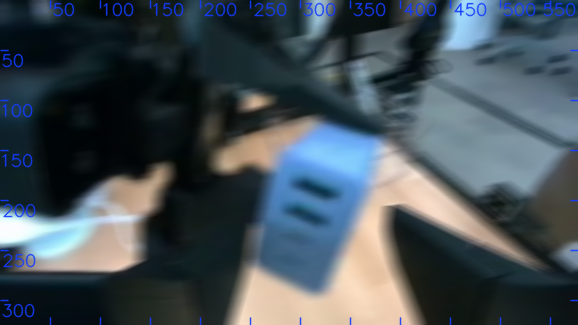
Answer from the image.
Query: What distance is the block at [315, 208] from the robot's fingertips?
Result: 2.6 centimeters
